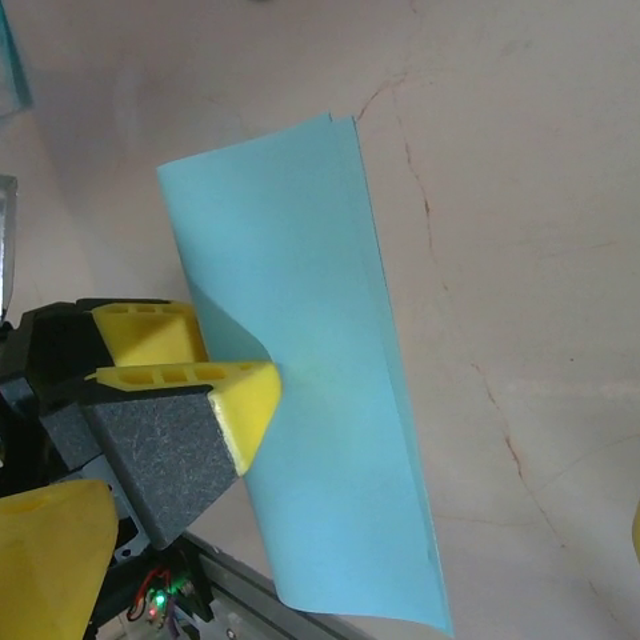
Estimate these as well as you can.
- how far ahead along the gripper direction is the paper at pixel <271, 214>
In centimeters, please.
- 11.6 centimeters
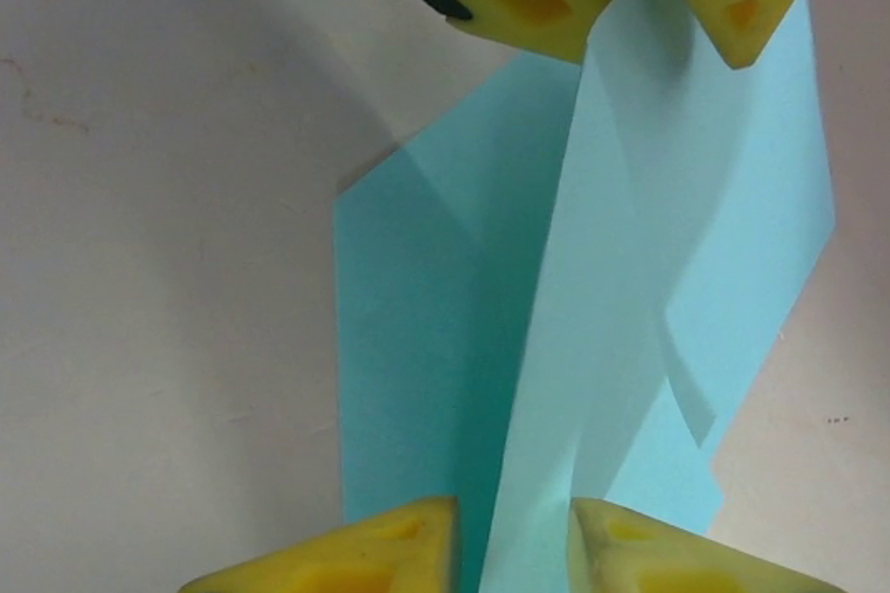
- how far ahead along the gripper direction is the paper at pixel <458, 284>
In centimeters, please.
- 5.8 centimeters
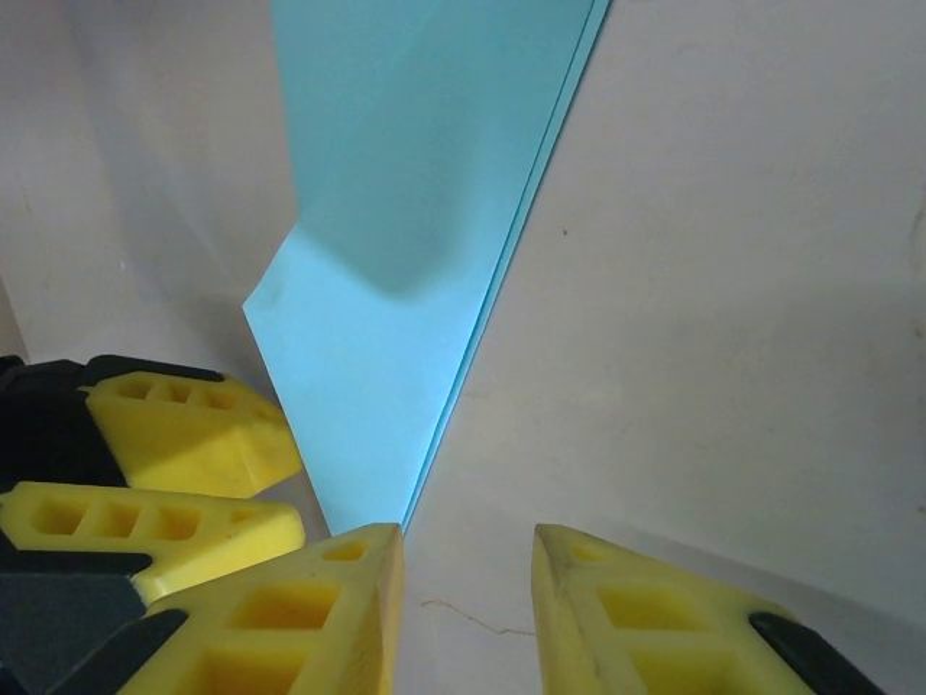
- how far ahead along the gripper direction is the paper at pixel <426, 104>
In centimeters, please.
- 5.4 centimeters
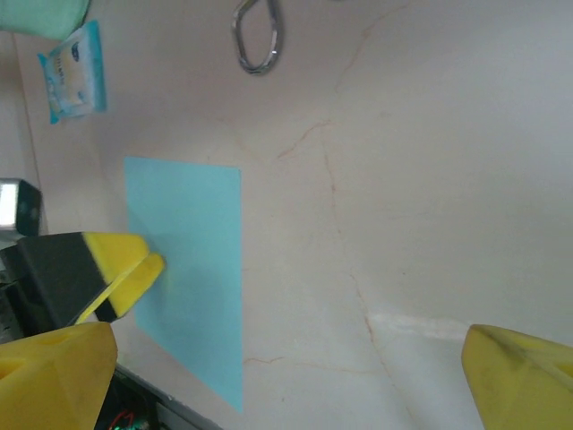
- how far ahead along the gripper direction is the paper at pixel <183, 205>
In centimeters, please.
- 20.0 centimeters
